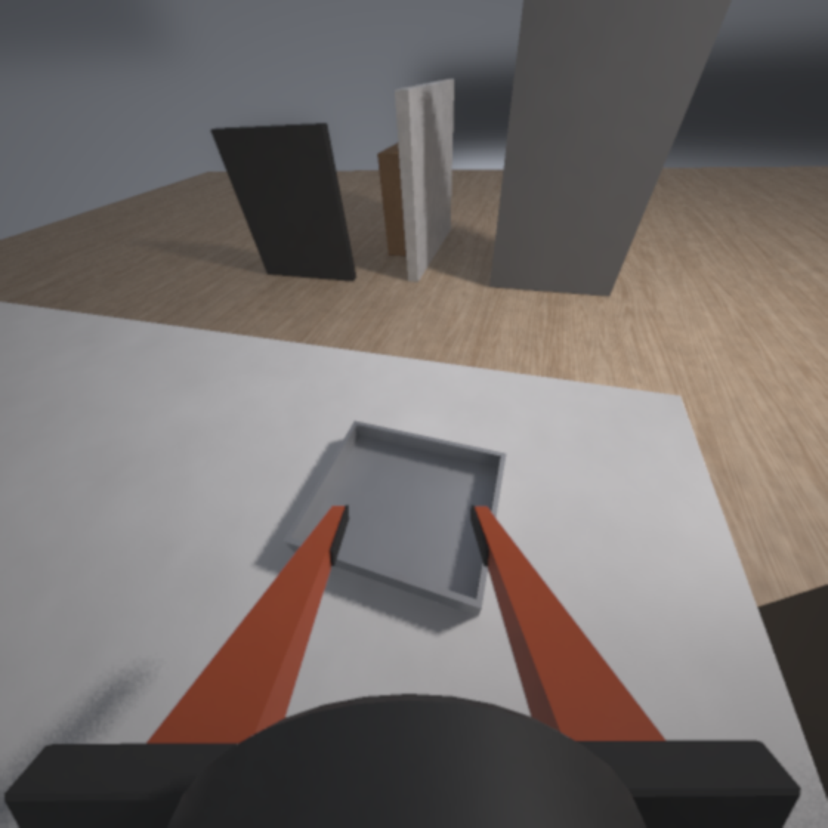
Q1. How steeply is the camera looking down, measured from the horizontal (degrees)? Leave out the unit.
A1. 47

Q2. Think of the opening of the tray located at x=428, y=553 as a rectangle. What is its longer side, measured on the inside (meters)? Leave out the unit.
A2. 0.113

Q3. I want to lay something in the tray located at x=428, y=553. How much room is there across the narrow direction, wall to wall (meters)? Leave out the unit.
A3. 0.094

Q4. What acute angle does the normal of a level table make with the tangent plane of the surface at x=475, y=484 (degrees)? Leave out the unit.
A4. 90

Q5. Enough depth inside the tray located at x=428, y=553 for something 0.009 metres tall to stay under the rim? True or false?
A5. True.

